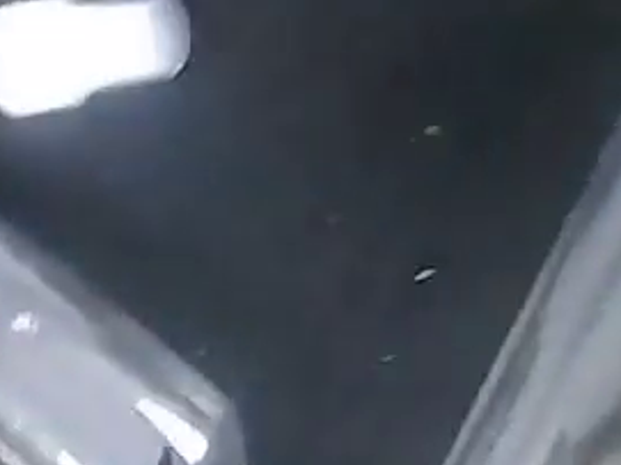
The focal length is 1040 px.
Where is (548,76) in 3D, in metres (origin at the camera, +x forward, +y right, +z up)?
(0.213, 0.047, 0.031)

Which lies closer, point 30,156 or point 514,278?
point 514,278

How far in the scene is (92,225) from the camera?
0.270 m

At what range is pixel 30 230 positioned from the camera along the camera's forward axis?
0.281 m

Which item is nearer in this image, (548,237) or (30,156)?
(548,237)

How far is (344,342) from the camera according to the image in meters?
0.232

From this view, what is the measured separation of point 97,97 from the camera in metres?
0.273

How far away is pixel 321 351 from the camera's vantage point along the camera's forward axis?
0.235 m

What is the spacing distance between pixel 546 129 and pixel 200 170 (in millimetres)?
86

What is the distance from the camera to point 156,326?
257 millimetres

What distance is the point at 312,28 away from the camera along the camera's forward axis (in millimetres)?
242

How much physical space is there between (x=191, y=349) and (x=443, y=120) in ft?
0.269

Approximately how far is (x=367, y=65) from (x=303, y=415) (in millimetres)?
80

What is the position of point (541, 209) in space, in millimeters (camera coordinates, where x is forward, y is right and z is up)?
(212, 46, 4)

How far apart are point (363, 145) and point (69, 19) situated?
0.270 ft

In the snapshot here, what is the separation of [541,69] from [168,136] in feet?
0.309

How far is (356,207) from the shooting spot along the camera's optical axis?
23.3cm

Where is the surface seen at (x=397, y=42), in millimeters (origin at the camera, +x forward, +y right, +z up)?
(231, 19, 41)

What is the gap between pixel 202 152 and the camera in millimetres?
256

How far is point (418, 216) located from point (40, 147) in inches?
4.45
